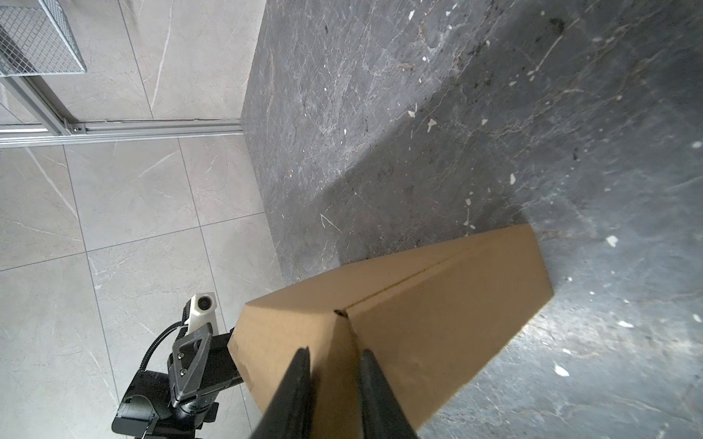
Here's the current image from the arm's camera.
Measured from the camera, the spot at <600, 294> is 15.1 centimetres away.
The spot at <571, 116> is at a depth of 14.5 centimetres.
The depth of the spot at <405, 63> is 23.1 centimetres.
